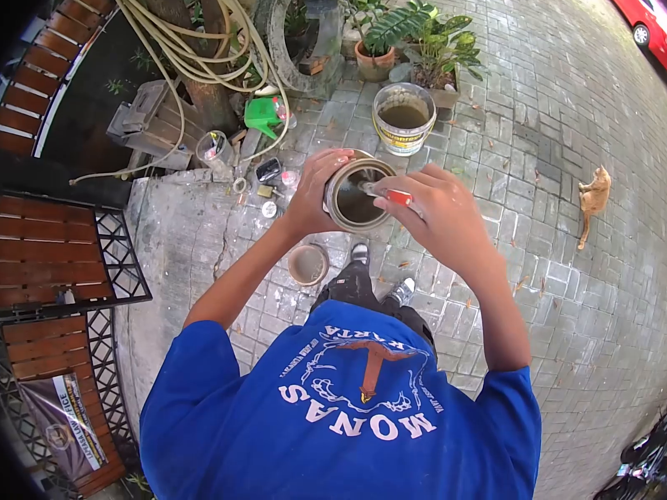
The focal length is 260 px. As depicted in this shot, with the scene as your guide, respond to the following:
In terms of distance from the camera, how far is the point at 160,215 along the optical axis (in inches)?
74.16

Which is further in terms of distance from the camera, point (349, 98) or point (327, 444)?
point (349, 98)

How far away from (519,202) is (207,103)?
6.888 ft

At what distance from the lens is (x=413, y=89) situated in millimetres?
1119

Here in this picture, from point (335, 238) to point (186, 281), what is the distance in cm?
127.5

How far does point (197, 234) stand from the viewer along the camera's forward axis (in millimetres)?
1805

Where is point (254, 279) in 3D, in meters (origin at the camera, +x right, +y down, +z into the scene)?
(-0.125, 0.047, 0.388)

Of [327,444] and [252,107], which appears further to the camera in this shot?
[252,107]

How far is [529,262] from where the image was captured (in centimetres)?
129.9

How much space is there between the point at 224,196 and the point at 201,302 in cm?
160.4

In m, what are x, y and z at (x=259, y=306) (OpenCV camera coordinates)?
(-0.517, 0.389, 1.708)

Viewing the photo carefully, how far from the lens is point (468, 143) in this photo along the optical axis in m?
1.38

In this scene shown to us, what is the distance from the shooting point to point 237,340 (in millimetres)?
1750

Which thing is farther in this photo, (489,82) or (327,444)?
(489,82)

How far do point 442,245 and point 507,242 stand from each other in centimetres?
146.0

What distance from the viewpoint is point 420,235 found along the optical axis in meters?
0.24

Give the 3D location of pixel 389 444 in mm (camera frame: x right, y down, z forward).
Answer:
(46, 171, 173)

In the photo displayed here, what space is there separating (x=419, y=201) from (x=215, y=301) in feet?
1.06

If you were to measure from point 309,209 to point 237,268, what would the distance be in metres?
0.15

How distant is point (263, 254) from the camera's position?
0.39 meters

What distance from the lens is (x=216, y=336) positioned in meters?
0.34
